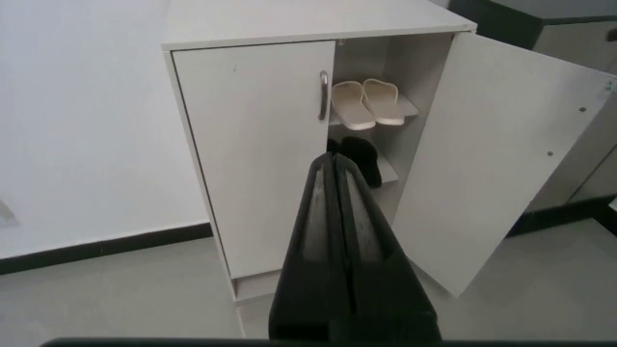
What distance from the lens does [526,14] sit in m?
0.65

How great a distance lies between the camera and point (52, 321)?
0.97 m

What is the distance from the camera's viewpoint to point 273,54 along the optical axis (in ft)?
1.68

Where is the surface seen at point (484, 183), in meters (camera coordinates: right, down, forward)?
(0.397, 0.015, 0.694)

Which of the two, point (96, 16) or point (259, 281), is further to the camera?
point (259, 281)

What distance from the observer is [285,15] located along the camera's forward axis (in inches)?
21.48

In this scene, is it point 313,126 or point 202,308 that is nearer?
point 313,126

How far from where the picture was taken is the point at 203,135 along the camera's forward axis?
572 millimetres

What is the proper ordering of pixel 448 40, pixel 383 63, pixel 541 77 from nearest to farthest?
pixel 541 77, pixel 448 40, pixel 383 63

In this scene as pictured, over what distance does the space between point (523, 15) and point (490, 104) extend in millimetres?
228

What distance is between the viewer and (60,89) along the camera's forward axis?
745 mm

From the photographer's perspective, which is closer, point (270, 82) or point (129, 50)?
point (270, 82)

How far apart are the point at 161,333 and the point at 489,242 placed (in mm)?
916

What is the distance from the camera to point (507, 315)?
1069mm

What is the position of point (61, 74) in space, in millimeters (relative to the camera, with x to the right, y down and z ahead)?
(-572, -238, 726)

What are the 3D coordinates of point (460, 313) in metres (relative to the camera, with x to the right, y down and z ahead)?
(0.527, 0.469, 1.063)

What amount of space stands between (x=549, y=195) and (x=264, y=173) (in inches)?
45.22

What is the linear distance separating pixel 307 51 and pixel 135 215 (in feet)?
2.83

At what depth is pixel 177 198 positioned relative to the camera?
1064mm

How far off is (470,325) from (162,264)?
3.564 feet

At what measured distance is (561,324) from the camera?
3.464 feet

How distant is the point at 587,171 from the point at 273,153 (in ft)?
3.99

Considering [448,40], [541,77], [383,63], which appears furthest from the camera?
[383,63]
